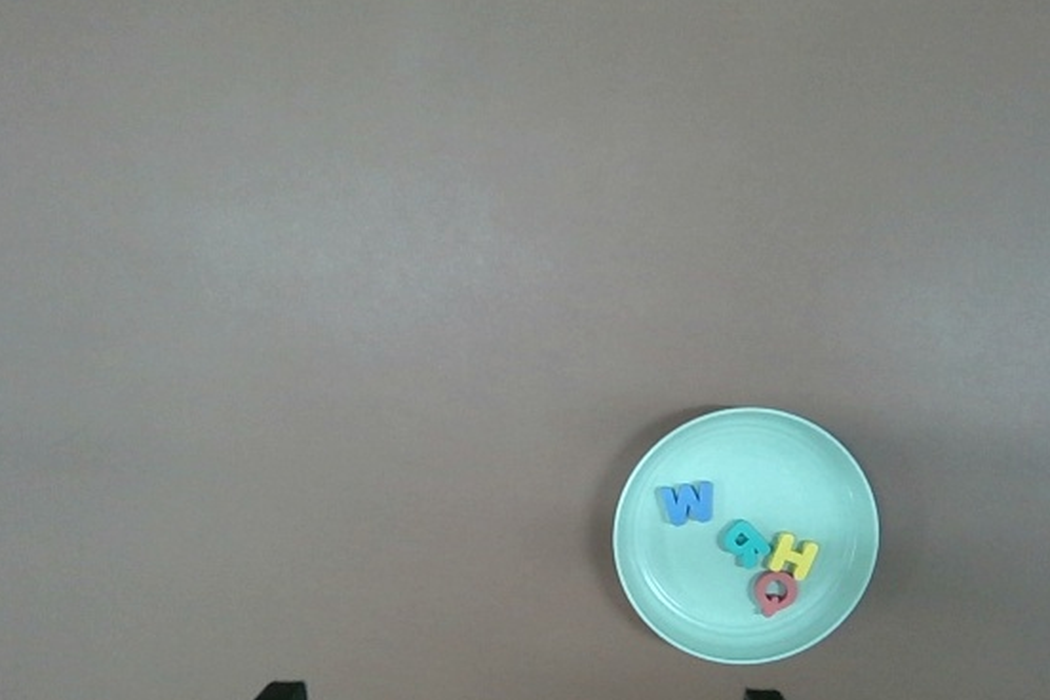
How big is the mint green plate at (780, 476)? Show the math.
True size ≈ 19.8 cm
Edges: (653, 628), (837, 444)
Apparent size = √((837 - 653)² + (628 - 444)²) = 260 px
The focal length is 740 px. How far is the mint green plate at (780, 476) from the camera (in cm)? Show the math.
Depth = focal length · true size / apparent size = 740 · 19.8 / 260 = 56.4 cm
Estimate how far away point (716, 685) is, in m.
0.60
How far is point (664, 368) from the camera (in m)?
0.57
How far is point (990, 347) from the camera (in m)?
0.56
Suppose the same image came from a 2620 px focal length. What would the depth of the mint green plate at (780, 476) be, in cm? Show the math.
Depth = focal length · true size / apparent size = 2620 · 19.8 / 260 = 199.5 cm
